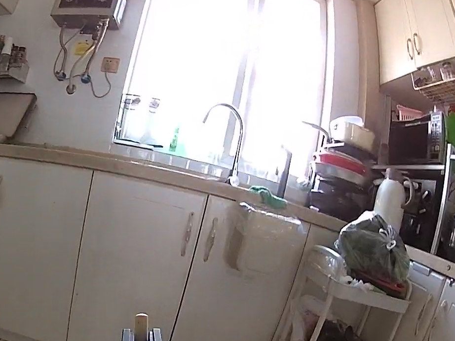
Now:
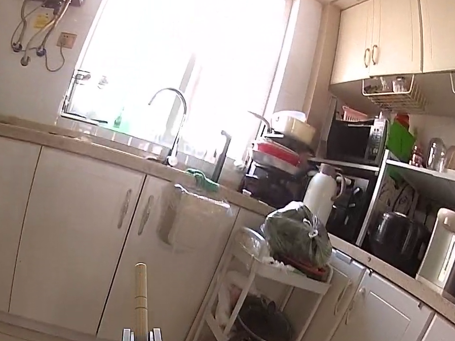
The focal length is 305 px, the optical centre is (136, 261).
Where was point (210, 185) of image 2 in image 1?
[277, 201]
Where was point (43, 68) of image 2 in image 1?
[90, 95]
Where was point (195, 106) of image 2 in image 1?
[251, 122]
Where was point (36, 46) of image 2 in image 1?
[80, 73]
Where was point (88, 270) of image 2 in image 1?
[151, 302]
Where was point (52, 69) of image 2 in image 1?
[99, 95]
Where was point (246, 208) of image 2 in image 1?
[317, 224]
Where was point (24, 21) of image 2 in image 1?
[64, 49]
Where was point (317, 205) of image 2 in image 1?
[388, 214]
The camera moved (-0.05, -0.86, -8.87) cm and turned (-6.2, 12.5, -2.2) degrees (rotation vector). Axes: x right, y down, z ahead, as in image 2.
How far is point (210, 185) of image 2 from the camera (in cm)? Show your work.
In image 1: (277, 201)
Lens distortion: too large to triangulate
Depth: about 101.7 cm
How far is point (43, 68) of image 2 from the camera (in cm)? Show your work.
In image 1: (90, 95)
Lens distortion: too large to triangulate
Depth: about 127.7 cm
